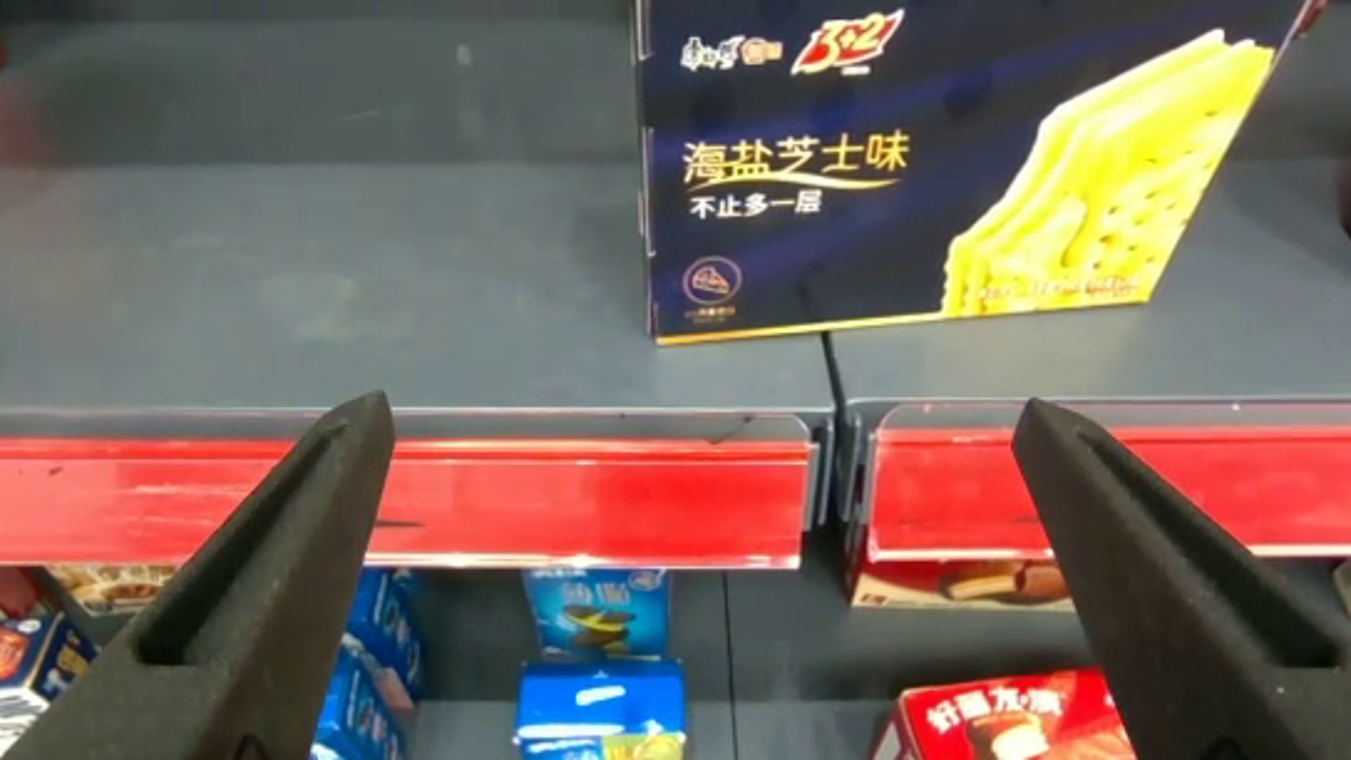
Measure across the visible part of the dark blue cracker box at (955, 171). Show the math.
True size: about 15.9 cm
Endpoints: (646, 171), (1213, 171)
Size in the image = 1213 - 646 = 567 px
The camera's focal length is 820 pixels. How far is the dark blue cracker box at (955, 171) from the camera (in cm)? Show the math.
Depth = focal length * true size / size in the image = 820 * 15.9 / 567 = 23.0 cm
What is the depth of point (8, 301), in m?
0.275
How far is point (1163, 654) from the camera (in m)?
0.088
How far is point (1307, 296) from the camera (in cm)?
26.1
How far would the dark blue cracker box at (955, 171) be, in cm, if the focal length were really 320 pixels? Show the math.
Depth = focal length * true size / size in the image = 320 * 15.9 / 567 = 9.0 cm
